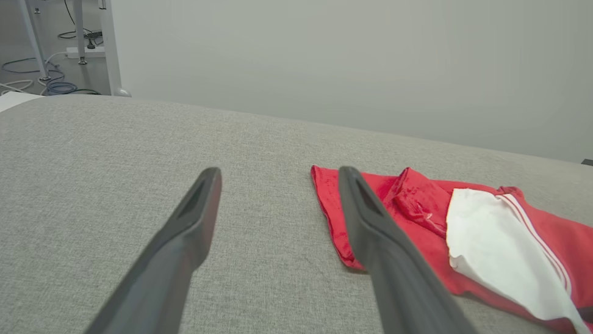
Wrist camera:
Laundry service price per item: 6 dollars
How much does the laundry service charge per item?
6 dollars
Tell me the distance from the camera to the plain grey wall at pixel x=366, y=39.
60 centimetres
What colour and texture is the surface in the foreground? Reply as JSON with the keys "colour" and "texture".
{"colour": "grey", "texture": "woven or speckled"}
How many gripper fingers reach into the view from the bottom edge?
There are two gripper fingers.
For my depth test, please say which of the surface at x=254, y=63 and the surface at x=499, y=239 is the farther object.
The surface at x=254, y=63
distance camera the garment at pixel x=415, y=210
29 centimetres
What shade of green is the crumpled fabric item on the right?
Not green; it's red and white.
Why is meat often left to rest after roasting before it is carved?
Resting helps the meat keep its juices when it is cut.
